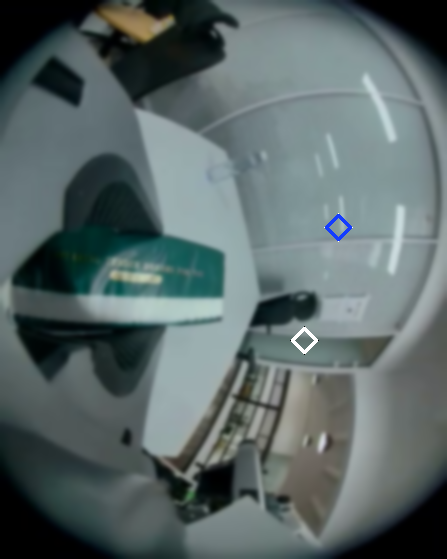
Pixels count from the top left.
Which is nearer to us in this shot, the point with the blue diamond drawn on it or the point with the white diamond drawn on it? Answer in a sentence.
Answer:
the point with the blue diamond drawn on it
